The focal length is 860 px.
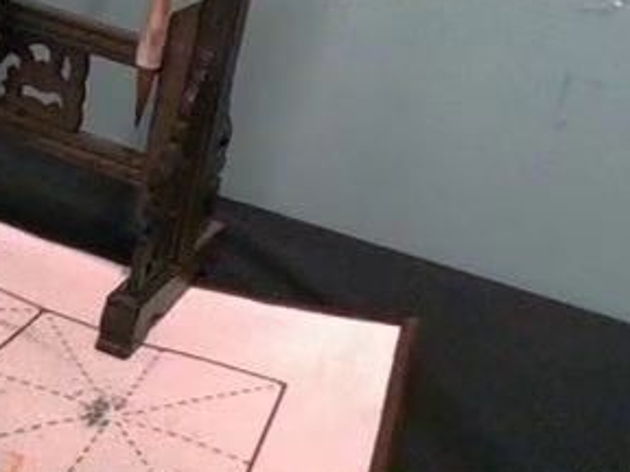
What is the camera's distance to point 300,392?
1.061 feet

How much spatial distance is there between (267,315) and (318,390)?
51 mm

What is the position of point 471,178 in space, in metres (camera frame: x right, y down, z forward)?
(0.080, -0.029, 0.449)

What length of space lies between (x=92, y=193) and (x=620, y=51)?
264mm

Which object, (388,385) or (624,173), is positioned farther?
(624,173)

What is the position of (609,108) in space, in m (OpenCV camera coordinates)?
(0.142, -0.061, 0.426)

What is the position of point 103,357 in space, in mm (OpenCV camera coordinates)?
(-79, 46, 318)

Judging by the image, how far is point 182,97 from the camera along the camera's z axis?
12.72 inches

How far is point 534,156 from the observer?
439 millimetres

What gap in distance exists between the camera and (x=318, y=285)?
0.406 meters

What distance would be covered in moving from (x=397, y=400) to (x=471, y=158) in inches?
6.49

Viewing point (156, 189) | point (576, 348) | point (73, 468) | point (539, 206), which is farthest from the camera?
point (539, 206)

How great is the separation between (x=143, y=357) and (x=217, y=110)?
97mm

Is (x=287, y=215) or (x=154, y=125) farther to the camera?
(x=287, y=215)

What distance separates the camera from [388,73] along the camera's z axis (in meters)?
0.438

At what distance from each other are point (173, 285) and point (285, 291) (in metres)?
0.061

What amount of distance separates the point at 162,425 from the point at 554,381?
7.20 inches

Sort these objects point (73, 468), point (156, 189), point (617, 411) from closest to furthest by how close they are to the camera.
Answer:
1. point (73, 468)
2. point (156, 189)
3. point (617, 411)

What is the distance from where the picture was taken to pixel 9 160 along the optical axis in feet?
1.454

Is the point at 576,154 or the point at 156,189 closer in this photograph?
the point at 156,189

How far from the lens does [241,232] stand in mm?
436

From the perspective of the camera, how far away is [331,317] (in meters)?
0.373

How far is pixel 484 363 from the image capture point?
0.381m
